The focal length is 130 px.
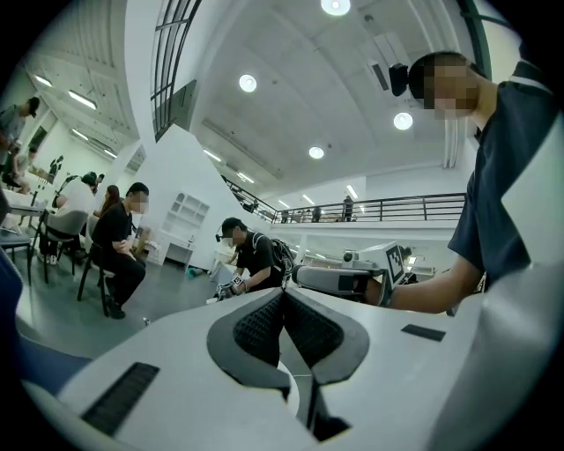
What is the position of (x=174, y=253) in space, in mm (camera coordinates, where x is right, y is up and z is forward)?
(-3191, -865, 3267)

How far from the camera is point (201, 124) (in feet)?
19.322

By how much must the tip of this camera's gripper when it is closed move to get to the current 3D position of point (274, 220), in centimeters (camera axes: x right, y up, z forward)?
(-54.7, 28.0, 850.9)

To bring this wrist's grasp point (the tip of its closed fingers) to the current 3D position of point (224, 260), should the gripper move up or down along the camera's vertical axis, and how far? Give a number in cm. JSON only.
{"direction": "down", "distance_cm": 120.6}

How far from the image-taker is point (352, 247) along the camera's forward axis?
17.796ft

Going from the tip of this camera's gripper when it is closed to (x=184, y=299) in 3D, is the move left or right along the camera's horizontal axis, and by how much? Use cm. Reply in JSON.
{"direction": "left", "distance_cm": 170.4}

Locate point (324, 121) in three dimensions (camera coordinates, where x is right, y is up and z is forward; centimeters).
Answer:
(172.3, 424.5, 453.8)

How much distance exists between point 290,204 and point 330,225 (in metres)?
6.942

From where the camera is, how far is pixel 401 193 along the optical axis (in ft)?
12.938

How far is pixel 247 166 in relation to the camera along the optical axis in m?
8.667

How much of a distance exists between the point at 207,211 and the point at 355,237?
5121mm

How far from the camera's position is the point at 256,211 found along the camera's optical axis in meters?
8.467

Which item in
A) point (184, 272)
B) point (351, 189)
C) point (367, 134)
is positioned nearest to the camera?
point (184, 272)

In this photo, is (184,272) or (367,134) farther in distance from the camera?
(367,134)

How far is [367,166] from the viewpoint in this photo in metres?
5.344

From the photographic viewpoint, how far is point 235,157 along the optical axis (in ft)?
26.439

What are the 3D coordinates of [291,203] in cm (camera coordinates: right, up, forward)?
(73.4, 183.5, 1141.8)

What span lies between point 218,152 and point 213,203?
19.514 ft

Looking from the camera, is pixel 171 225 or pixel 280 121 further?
pixel 280 121

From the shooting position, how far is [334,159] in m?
6.135

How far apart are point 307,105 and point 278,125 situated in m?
1.670

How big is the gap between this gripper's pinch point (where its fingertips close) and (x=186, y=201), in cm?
457.3

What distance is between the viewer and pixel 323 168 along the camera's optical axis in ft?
22.633

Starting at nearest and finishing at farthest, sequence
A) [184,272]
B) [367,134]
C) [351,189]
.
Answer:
1. [184,272]
2. [367,134]
3. [351,189]

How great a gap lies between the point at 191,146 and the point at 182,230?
9.293 feet

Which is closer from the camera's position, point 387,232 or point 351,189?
point 387,232

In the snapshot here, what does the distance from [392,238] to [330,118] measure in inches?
197.16
